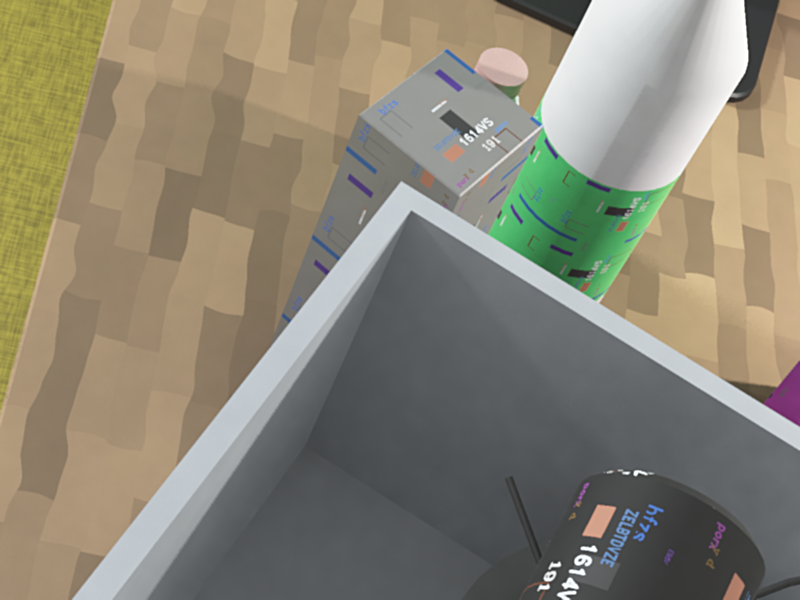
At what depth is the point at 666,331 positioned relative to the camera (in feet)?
3.598

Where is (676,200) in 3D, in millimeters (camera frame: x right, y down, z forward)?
(187, -67, 1167)

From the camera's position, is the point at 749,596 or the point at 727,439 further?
the point at 727,439

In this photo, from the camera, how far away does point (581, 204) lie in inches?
37.54

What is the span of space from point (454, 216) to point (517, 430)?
0.417ft

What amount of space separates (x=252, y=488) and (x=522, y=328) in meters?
0.158

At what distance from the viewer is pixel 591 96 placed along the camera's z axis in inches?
35.59

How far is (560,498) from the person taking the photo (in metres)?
0.889

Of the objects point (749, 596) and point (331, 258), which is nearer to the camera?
point (749, 596)

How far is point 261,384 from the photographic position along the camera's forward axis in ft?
2.372

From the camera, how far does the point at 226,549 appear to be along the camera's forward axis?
2.973 ft

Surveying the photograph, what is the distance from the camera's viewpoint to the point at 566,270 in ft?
3.273

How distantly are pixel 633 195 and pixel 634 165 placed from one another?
0.086 ft

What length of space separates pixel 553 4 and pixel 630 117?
356 millimetres

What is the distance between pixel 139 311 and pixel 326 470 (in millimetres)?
144

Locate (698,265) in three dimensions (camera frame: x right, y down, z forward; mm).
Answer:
(197, -23, 1138)

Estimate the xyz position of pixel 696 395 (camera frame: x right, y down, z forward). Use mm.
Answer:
(136, 44, 791)

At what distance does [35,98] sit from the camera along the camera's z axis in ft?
6.272

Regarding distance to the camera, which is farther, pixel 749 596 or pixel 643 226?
pixel 643 226

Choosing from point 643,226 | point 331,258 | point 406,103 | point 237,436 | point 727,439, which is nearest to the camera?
point 237,436

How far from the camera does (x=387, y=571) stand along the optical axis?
3.077 feet

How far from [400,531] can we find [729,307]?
0.299 metres

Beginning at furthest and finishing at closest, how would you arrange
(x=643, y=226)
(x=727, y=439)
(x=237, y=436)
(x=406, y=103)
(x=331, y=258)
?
(x=643, y=226) > (x=331, y=258) > (x=406, y=103) > (x=727, y=439) > (x=237, y=436)
